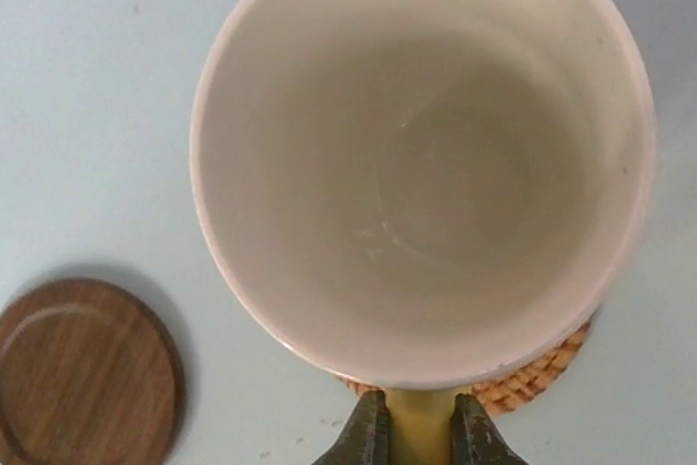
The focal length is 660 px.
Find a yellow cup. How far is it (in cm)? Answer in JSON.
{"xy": [424, 162], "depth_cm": 15.7}
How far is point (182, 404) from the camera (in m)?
0.26
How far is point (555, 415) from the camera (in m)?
0.24
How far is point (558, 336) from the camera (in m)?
0.11
